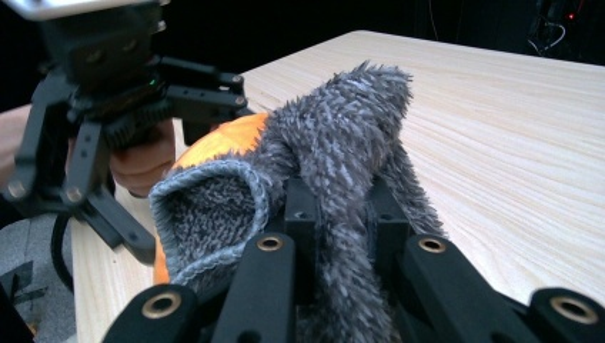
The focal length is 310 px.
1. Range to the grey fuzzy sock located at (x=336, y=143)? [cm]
Maybe 8.6 centimeters.
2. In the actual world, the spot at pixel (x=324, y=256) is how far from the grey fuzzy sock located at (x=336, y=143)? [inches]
Roughly 1.2 inches.
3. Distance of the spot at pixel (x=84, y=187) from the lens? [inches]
Roughly 5.8 inches from the viewpoint.
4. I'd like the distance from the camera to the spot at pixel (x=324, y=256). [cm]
Roughly 7.7 centimeters from the viewpoint.
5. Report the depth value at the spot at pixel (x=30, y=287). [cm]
That's 117.8 centimeters.
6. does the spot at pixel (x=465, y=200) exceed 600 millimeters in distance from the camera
No
